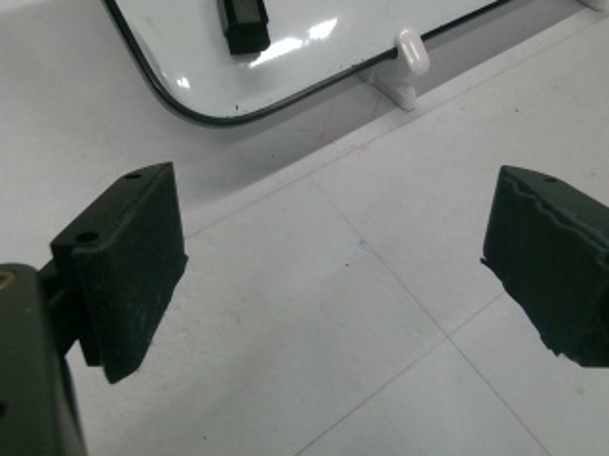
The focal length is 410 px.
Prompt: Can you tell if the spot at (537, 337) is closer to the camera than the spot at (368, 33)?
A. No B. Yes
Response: B.

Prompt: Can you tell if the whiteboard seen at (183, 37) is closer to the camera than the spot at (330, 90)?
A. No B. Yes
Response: B.

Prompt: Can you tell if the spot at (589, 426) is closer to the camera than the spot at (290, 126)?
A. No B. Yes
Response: B.

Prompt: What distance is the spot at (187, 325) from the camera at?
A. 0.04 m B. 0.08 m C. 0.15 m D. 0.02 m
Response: C.

